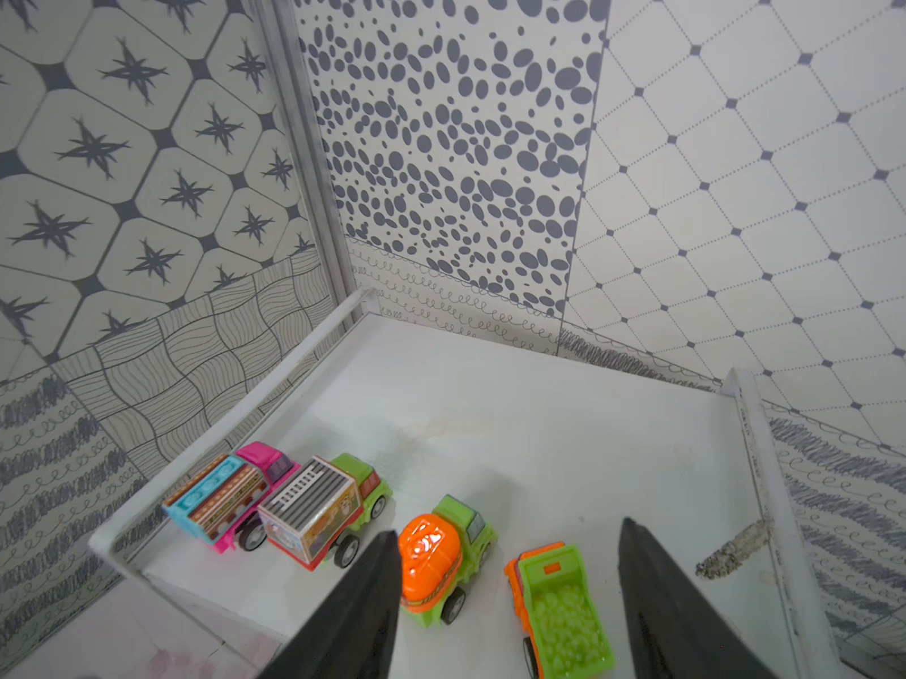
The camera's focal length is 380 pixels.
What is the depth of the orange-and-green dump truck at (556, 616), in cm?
14.4
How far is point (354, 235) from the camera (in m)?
0.589
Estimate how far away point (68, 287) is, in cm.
37.7
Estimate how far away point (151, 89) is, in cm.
38.3
